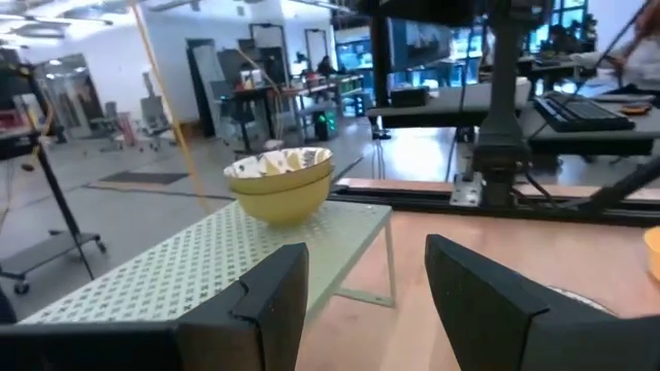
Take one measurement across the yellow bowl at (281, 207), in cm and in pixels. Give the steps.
Real size ≈ 8.6 cm
Edge pixels: (245, 212), (327, 195)
Size in the image = √((327 - 245)² + (212 - 195)²) = 84 px
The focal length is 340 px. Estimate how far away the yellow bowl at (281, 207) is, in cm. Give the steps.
Distance = focal length × real size / size in the image = 340 × 8.6 / 84 = 34.8 cm
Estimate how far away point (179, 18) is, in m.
4.88
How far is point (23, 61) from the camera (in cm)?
191.5
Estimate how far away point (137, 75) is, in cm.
504.3
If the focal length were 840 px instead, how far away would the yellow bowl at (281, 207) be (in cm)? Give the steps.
Distance = focal length × real size / size in the image = 840 × 8.6 / 84 = 86.0 cm
